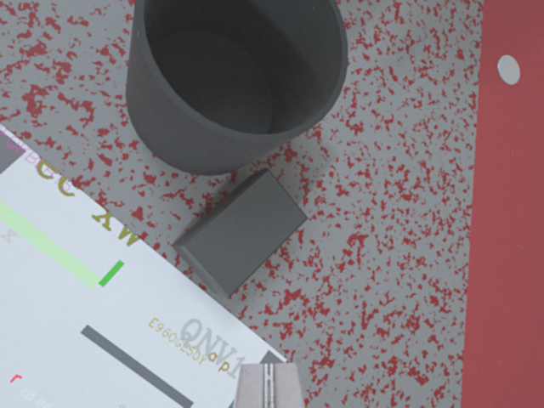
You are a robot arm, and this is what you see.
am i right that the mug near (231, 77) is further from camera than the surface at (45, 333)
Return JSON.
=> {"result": true}
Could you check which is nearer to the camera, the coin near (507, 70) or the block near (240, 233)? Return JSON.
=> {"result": "block"}
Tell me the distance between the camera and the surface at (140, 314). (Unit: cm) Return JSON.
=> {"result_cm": 20.6}
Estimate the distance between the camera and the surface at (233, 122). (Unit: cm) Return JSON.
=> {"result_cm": 23.1}
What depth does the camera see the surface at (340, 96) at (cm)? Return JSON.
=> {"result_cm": 26.5}
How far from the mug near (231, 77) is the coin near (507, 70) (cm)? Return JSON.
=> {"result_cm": 23.9}
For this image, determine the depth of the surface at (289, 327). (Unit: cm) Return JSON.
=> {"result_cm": 23.7}
